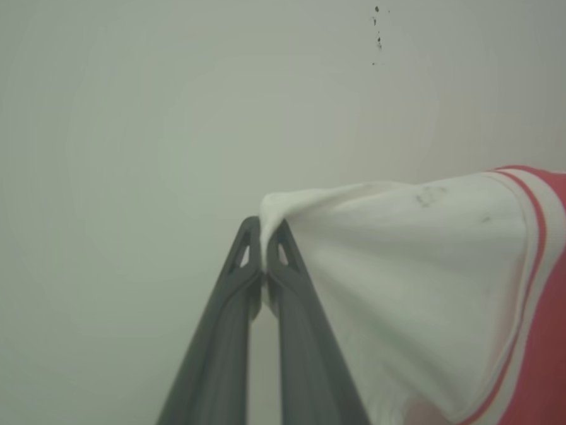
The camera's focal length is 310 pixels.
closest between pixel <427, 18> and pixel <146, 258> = pixel <146, 258>
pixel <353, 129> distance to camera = 10.9 inches
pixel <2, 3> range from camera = 10.9 inches
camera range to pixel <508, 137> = 11.2 inches
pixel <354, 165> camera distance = 10.7 inches
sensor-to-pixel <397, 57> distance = 12.0 inches
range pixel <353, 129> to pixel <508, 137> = 5.9 inches
